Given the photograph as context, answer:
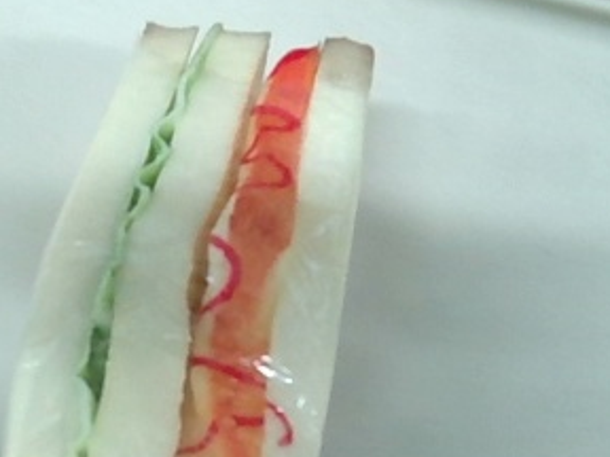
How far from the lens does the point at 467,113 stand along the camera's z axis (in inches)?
9.34

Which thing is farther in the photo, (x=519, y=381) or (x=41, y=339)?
(x=519, y=381)

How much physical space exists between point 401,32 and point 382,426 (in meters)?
0.115

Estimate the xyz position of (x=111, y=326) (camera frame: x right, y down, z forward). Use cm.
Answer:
(-2.6, 1.3, 10.9)

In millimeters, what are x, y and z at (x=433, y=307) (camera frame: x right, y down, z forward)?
(37, 24, 248)

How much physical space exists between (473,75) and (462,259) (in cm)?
5.1

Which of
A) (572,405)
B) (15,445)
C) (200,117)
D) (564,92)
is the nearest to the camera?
(15,445)

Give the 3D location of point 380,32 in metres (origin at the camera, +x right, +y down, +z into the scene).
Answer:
(0.019, -0.051, 0.230)

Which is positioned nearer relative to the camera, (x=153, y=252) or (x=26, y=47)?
(x=153, y=252)

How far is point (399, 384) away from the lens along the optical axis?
252mm

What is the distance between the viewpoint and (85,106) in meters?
0.224

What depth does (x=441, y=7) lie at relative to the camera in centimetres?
23.1

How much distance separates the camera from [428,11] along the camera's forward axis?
0.231 meters

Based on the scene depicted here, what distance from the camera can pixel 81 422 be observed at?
10.4cm

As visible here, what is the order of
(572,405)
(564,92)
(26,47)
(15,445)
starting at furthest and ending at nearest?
1. (572,405)
2. (564,92)
3. (26,47)
4. (15,445)

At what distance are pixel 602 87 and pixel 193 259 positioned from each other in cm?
16.4

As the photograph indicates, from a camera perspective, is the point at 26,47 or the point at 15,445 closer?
the point at 15,445

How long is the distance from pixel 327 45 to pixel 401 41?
0.093 m

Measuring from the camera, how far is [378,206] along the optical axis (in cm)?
23.9

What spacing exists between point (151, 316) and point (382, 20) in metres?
0.144

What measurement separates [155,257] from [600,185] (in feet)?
0.556

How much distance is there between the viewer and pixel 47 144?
8.85 inches

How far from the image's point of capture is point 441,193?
0.791 feet
